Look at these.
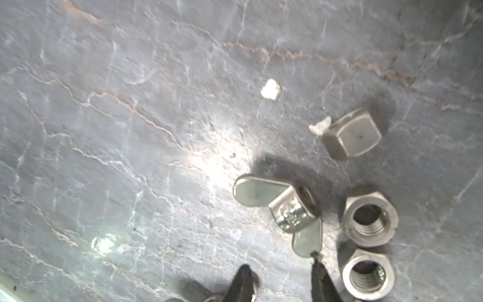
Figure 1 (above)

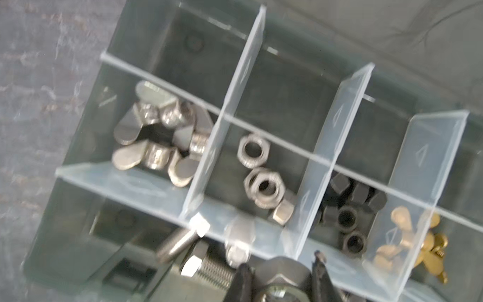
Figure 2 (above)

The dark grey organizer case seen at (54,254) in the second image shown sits eighteen centimetres from the camera.
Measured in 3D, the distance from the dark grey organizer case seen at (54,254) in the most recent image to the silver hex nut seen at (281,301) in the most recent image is sixteen centimetres.
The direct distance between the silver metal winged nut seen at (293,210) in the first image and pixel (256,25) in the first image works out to eight centimetres.
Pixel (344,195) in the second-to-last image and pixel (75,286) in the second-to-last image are eighteen centimetres apart.
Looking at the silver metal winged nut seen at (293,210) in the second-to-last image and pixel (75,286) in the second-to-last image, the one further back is pixel (75,286) in the second-to-last image.
